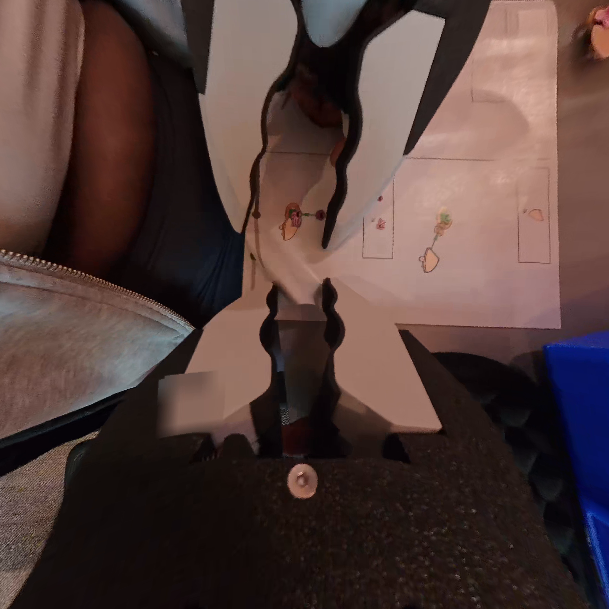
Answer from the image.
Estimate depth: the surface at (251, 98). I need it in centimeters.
roughly 9.4 cm

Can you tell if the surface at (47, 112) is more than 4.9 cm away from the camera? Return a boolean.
true

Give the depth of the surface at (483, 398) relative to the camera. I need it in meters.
roughly 0.120 m

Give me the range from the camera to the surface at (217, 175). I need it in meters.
roughly 0.112 m

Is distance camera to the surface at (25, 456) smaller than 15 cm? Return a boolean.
false

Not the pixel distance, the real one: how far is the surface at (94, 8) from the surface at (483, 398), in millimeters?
roughly 319 mm

